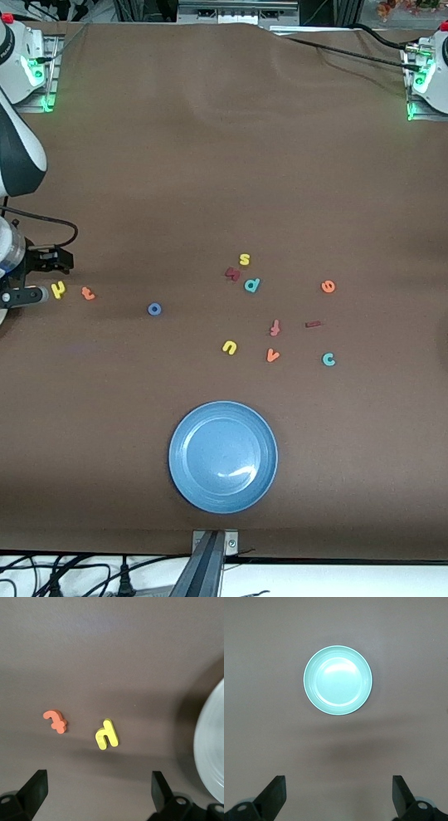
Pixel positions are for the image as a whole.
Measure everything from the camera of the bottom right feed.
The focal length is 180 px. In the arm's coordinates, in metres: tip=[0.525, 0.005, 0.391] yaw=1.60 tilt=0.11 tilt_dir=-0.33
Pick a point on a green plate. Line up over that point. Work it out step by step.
Green plate: pixel (338, 680)
Spot straight below the gripper: (352, 708)
Gap right in the picture: about -0.041 m
Gap up in the picture: about 0.079 m
Picture right, in the arm's axes = (cos(yaw), sin(yaw)) = (cos(1.60), sin(1.60)) = (-0.029, 1.000)
Picture up, in the arm's axes = (-sin(yaw), cos(yaw)) = (-1.000, -0.029)
Move = gap right * picture right + gap up * picture up = -0.041 * (-0.029, 1.000) + 0.079 * (-1.000, -0.029) = (-0.078, -0.043) m
Goal = tip + move = (0.525, 0.005) + (-0.078, -0.043) = (0.447, -0.038) m
Length of the move = sqrt((-0.078)^2 + (-0.043)^2) = 0.089 m
Lined up to begin with (within 0.02 m)? 0.089 >= 0.02, so no
